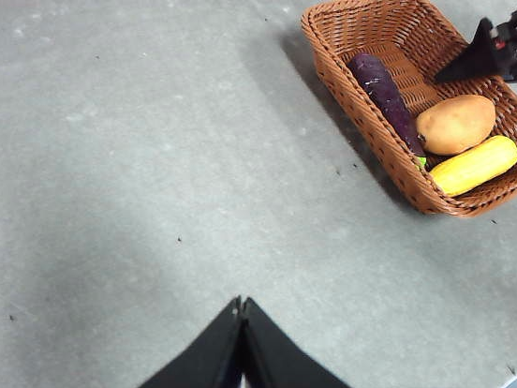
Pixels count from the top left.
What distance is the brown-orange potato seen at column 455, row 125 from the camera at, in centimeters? 43.1 centimeters
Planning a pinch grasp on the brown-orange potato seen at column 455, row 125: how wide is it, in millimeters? 57 millimeters
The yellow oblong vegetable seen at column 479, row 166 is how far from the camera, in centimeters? 42.2 centimeters
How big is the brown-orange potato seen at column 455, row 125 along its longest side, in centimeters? 8.1 centimeters
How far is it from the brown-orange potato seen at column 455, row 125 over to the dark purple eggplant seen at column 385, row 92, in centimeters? 7.9 centimeters
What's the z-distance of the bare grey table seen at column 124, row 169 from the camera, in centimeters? 41.5 centimeters
